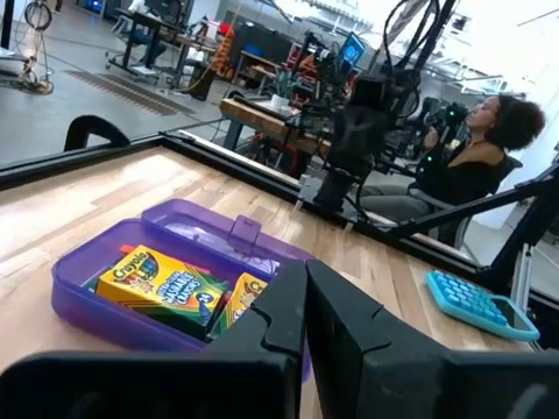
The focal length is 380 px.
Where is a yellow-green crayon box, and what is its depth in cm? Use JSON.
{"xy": [153, 284], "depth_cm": 33.1}
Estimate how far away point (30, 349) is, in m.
0.270
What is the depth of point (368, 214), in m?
0.810
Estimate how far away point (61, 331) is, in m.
0.294
